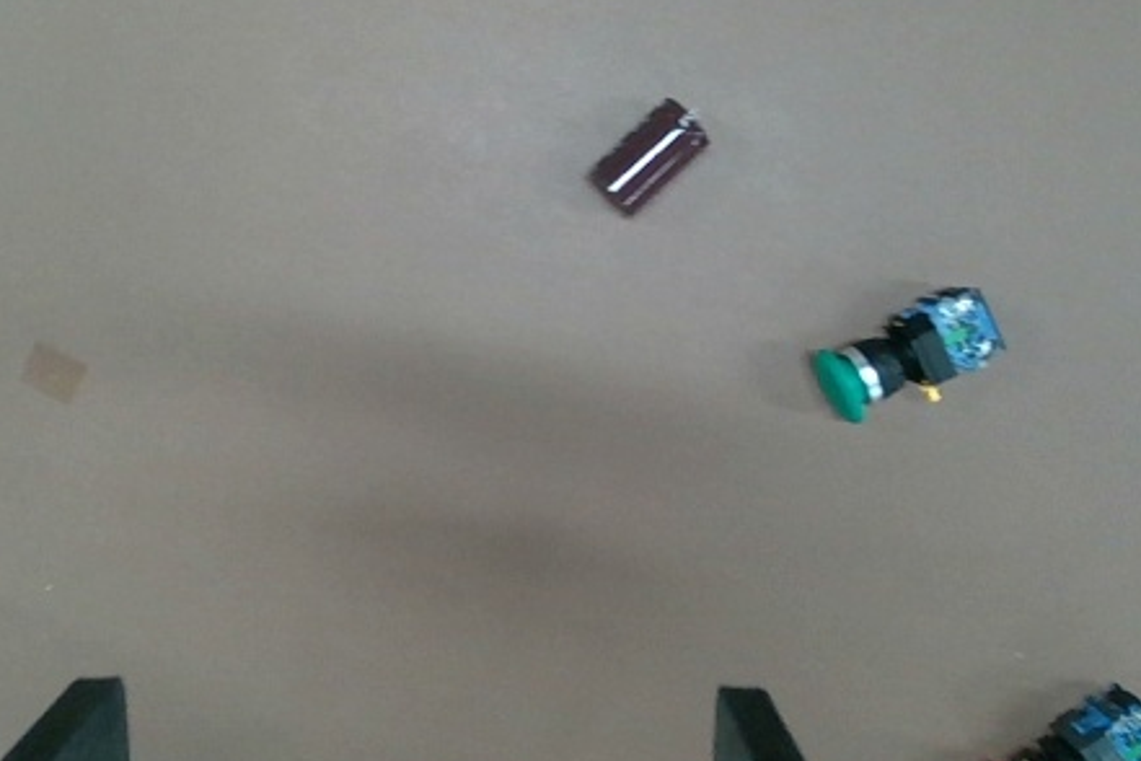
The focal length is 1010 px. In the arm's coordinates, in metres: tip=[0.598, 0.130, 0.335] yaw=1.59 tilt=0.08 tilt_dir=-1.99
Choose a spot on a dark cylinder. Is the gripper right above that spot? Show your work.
Dark cylinder: pixel (648, 159)
Going straight down, the gripper lands at: (517, 406)
Error right in the picture ≈ 0.062 m
Error up in the picture ≈ 0.118 m
Picture right, in the arm's axes = (cos(yaw), sin(yaw)) = (cos(1.59), sin(1.59)) = (-0.019, 1.000)
Picture up, in the arm's axes = (-sin(yaw), cos(yaw)) = (-1.000, -0.019)
Move = error right × picture right + error up × picture up = 0.062 × (-0.019, 1.000) + 0.118 × (-1.000, -0.019) = (-0.119, 0.060) m
Goal = tip + move = (0.598, 0.130) + (-0.119, 0.060) = (0.479, 0.190) m
Length of the move = √((-0.119)² + 0.060²) = 0.133 m
Lined up (within 0.02 m)? 0.133 ≥ 0.02, so no
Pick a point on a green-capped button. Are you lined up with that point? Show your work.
Green-capped button: pixel (899, 361)
Going straight down, the gripper lands at: (517, 406)
Error right in the picture ≈ 0.179 m
Error up in the picture ≈ 0.025 m
Picture right, in the arm's axes = (cos(yaw), sin(yaw)) = (cos(1.59), sin(1.59)) = (-0.019, 1.000)
Picture up, in the arm's axes = (-sin(yaw), cos(yaw)) = (-1.000, -0.019)
Move = error right × picture right + error up × picture up = 0.179 × (-0.019, 1.000) + 0.025 × (-1.000, -0.019) = (-0.028, 0.179) m
Goal = tip + move = (0.598, 0.130) + (-0.028, 0.179) = (0.570, 0.309) m
Length of the move = √((-0.028)² + 0.179²) = 0.181 m
Lined up (within 0.02 m)? 0.181 ≥ 0.02, so no
